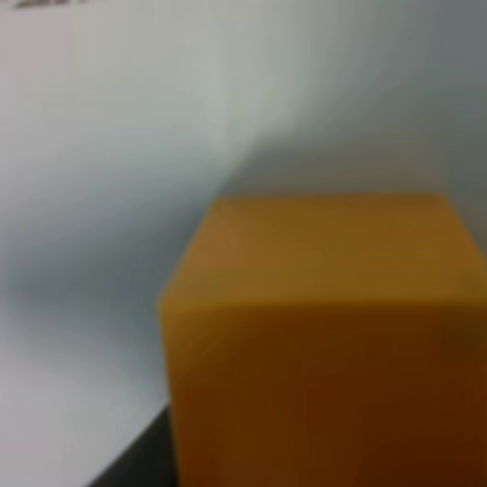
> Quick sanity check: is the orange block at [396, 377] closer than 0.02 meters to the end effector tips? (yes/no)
No
